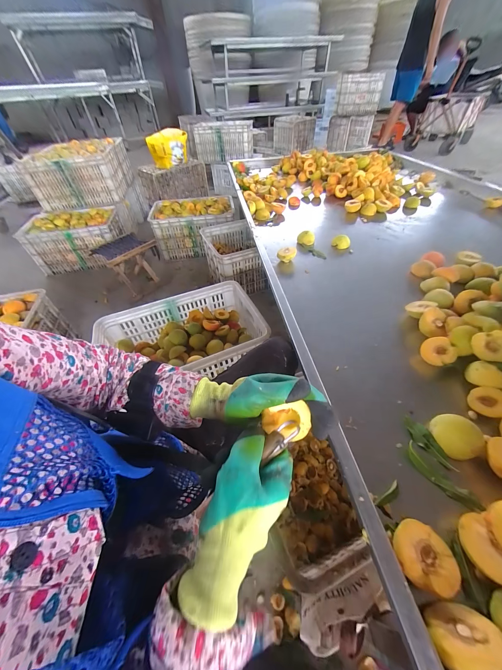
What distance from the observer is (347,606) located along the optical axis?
42.0 centimetres

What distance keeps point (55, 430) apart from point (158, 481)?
152 millimetres

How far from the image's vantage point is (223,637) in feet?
0.561

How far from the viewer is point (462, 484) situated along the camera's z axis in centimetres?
33.2

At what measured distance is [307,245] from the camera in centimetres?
85.5

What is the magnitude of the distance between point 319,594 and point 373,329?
55.4 cm

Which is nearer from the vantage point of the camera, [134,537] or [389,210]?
[134,537]

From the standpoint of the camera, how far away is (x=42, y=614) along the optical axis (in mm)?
159

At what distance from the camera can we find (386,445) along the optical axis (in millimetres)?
379

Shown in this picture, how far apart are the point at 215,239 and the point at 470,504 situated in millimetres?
1463

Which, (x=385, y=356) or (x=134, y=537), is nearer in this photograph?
(x=134, y=537)

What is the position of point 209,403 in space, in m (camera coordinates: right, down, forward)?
(-0.053, 0.087, 0.300)

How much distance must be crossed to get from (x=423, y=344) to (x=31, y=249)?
197.6cm

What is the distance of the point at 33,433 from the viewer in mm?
199

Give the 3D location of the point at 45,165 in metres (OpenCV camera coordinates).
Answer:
(-1.255, -1.030, 1.437)

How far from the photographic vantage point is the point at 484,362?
1.425 feet

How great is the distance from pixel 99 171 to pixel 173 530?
196.0 centimetres

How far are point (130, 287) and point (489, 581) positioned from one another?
1588mm

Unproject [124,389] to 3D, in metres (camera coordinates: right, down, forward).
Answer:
(-0.168, 0.072, 0.312)

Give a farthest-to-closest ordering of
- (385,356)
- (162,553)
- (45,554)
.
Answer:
1. (385,356)
2. (162,553)
3. (45,554)

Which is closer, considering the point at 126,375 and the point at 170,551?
the point at 170,551

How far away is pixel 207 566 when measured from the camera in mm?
188

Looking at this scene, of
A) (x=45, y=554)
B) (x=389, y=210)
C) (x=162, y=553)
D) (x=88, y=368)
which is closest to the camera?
(x=45, y=554)
